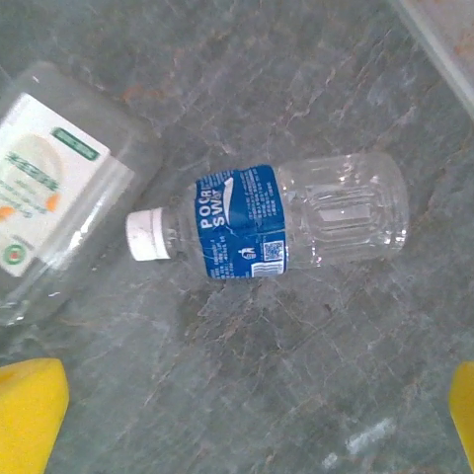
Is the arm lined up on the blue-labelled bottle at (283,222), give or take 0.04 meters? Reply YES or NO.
YES
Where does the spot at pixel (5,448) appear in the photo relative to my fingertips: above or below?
below
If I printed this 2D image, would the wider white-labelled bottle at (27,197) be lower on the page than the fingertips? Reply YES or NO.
NO
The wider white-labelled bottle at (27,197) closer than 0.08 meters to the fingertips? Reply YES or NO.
NO
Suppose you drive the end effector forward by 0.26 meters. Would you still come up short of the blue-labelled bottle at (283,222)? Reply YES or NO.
NO
